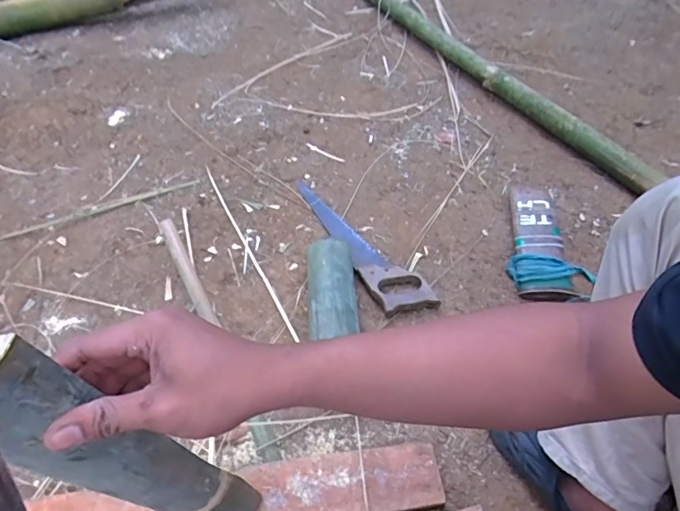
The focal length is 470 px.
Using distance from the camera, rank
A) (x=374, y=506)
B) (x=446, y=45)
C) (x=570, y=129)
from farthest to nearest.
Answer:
(x=446, y=45)
(x=570, y=129)
(x=374, y=506)

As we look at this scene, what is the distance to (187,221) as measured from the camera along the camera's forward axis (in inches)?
38.98

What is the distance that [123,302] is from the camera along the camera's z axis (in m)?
0.878

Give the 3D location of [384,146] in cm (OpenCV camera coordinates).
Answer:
(10.8, -26.5, 114.2)

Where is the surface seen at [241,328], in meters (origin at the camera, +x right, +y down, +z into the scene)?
(-0.173, 0.129, 0.845)

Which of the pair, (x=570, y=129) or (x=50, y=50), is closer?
(x=570, y=129)

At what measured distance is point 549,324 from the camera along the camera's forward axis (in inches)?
12.57

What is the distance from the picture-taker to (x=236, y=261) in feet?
3.028

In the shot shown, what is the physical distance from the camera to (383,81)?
1.355 meters

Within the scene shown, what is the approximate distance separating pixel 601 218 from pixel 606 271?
0.500 meters

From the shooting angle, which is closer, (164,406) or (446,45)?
(164,406)

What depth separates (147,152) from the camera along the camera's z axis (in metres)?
1.184

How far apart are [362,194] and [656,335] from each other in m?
0.815

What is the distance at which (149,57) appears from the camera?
1493 millimetres

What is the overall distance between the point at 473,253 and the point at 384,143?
1.309ft

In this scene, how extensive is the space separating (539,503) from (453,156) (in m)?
0.726

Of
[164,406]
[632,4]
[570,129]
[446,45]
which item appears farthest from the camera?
[632,4]

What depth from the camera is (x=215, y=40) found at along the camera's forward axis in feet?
5.093

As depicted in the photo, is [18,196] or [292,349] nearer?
[292,349]

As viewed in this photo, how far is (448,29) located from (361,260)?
3.165 ft

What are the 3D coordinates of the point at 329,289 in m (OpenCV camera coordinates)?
(-0.016, 0.055, 0.776)

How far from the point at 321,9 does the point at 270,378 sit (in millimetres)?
1665

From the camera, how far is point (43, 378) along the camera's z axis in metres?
0.258
